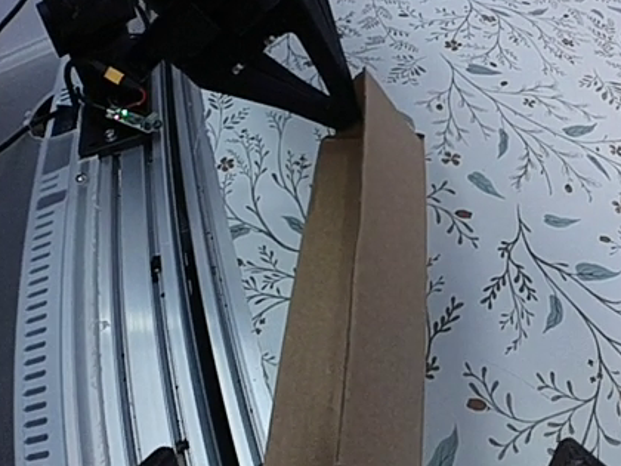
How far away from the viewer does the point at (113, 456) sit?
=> around 254 mm
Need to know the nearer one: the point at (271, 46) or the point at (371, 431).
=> the point at (371, 431)
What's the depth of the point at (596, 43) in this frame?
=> around 442 mm
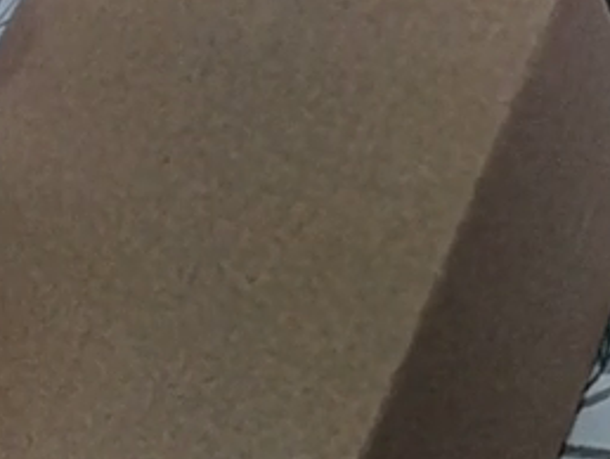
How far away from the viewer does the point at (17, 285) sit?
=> around 102 mm
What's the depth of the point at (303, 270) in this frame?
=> around 80 mm
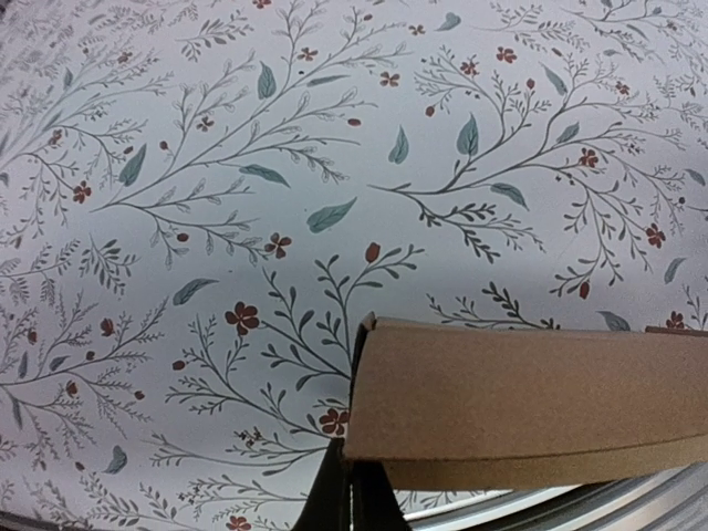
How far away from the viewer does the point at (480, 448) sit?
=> around 74 mm
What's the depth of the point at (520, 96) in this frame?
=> around 227 mm
